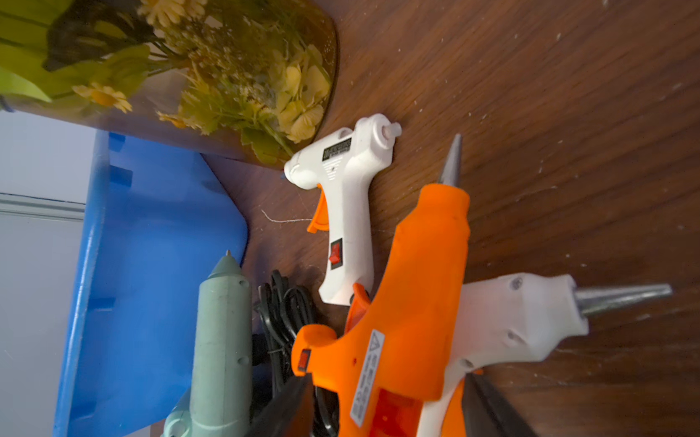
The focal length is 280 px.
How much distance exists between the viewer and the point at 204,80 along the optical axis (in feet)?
0.65

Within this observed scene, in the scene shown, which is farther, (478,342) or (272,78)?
(272,78)

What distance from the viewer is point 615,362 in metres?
0.09

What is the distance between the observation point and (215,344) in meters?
0.23

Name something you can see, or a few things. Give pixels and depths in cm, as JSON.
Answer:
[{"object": "orange glue gun", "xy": [413, 310], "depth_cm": 9.1}, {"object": "table", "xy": [592, 109], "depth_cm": 10.0}, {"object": "white gun", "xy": [518, 323], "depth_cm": 9.0}]

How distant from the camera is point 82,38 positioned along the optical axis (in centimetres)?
15.8

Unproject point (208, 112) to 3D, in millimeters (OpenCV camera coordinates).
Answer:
(-97, -69, 211)

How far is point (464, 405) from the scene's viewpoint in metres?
0.09

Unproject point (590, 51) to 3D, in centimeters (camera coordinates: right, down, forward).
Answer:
(9.4, -6.1, 10.4)

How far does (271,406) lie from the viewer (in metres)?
0.07

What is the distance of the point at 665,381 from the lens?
0.08 metres

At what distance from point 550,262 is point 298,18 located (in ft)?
0.74

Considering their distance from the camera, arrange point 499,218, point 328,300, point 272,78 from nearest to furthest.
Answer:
point 499,218 < point 328,300 < point 272,78

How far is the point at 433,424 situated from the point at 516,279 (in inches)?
2.50

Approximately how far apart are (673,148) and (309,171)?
180 millimetres

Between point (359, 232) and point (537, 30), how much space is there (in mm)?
122

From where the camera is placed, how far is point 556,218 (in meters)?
0.10

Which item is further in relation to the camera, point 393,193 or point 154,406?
point 154,406
